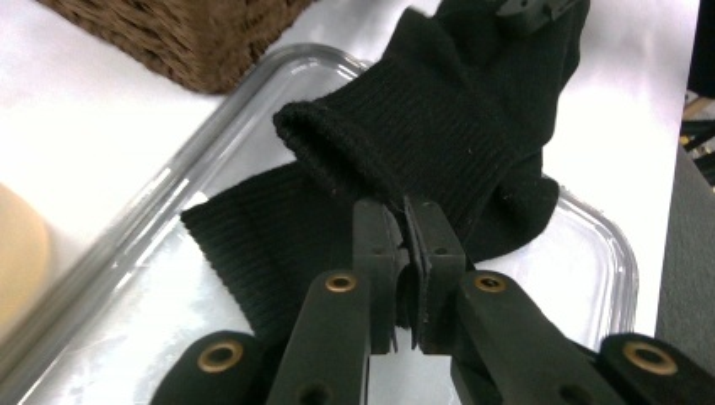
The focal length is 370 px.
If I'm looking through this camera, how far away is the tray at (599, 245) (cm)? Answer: ~17.9 cm.
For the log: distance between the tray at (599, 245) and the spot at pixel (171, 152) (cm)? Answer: ~20.0 cm.
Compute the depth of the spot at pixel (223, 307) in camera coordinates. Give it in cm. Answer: ~12.9 cm.
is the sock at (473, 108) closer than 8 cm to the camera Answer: No.
